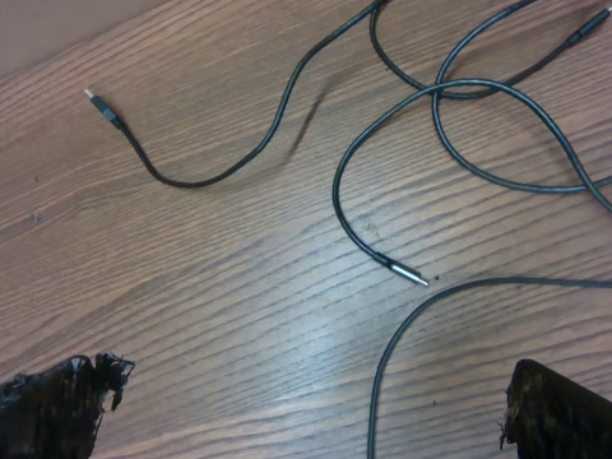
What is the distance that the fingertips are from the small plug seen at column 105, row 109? That's about 14.4 inches.
